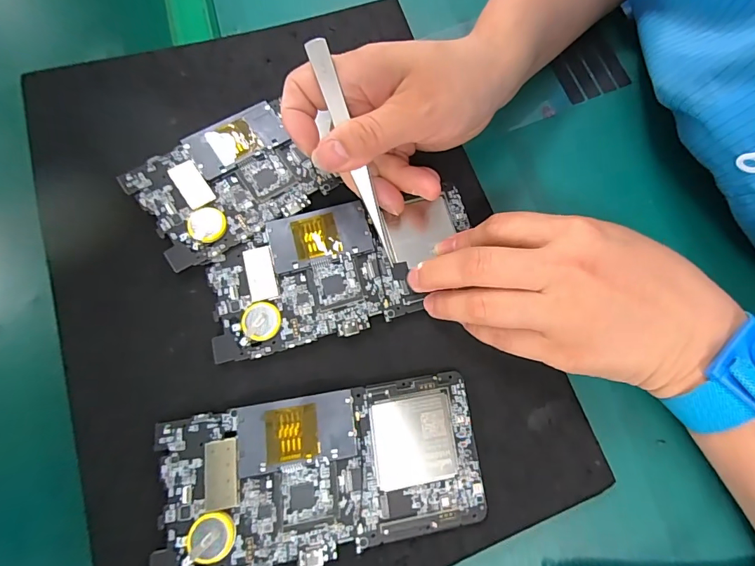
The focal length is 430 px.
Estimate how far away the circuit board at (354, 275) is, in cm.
25.0
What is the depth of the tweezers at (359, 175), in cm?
23.1
